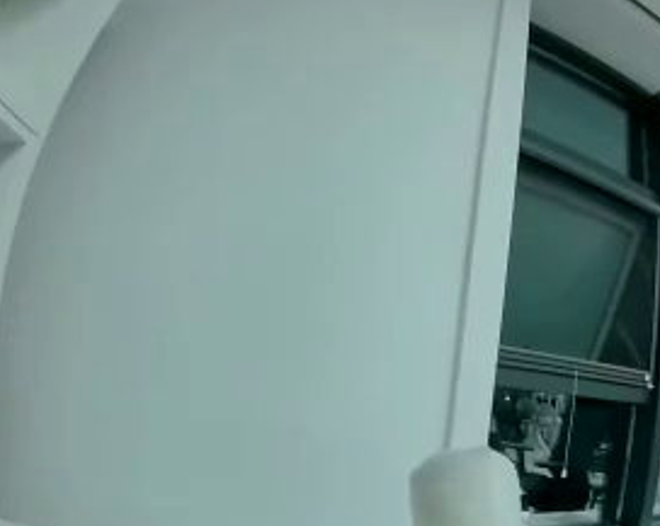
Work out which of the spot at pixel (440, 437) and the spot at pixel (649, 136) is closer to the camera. Out of the spot at pixel (440, 437) and the spot at pixel (649, 136), closest to the camera is the spot at pixel (440, 437).
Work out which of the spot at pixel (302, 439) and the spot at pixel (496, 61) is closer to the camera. Out of the spot at pixel (302, 439) and the spot at pixel (496, 61), closest to the camera is the spot at pixel (302, 439).
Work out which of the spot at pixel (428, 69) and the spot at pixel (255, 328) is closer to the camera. Out of the spot at pixel (428, 69) and the spot at pixel (255, 328), closest to the camera is the spot at pixel (255, 328).
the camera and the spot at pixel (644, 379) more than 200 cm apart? No.
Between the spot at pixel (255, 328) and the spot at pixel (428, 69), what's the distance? The straight-line distance between the spot at pixel (255, 328) and the spot at pixel (428, 69) is 73.4 cm.
